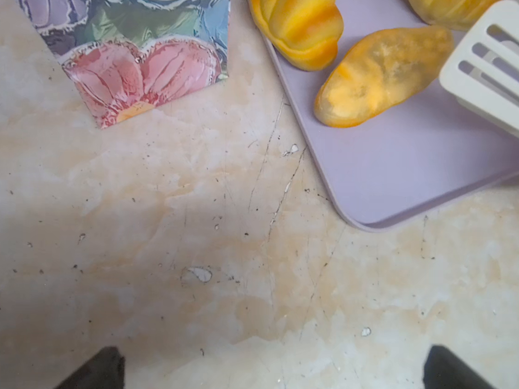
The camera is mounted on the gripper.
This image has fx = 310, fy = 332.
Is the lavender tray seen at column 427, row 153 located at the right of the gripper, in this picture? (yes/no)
Yes.

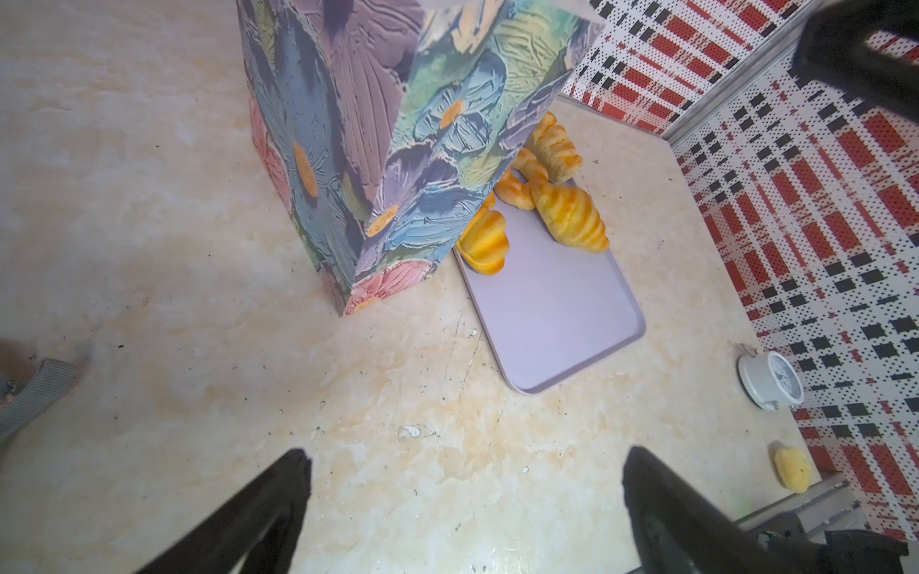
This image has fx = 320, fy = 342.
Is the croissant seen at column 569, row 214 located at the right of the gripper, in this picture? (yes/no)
Yes.

